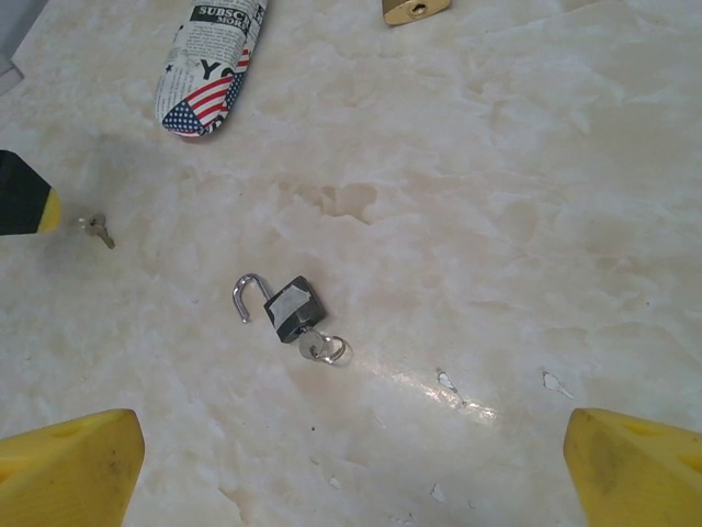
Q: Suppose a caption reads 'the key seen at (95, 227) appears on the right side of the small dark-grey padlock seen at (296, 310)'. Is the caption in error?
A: yes
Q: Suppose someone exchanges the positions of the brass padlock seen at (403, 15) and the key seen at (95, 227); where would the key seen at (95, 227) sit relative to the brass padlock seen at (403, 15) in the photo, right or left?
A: right
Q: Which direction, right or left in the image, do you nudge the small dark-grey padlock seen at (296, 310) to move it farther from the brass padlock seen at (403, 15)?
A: left
